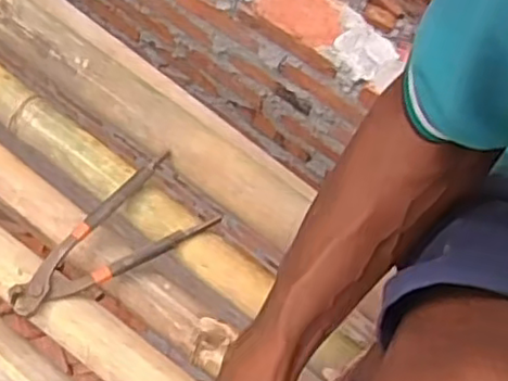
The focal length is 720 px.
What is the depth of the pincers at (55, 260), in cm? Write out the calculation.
Opposite edges: (11, 307), (220, 216)
Real size ~ 22.9 cm
Size in pixels = sqrt((220 - 11)**2 + (307 - 216)**2) = 228 px
Depth = focal length * real size / size in pixels = 720 * 22.9 / 228 = 72.3 cm
